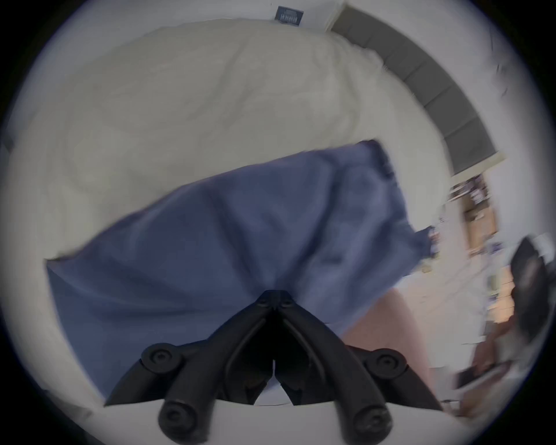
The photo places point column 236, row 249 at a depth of thirteen centimetres.
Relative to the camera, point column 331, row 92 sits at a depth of twenty-four centimetres.
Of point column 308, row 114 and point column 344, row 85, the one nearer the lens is point column 308, row 114.
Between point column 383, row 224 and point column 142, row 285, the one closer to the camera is point column 142, row 285.
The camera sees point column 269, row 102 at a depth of eighteen centimetres.
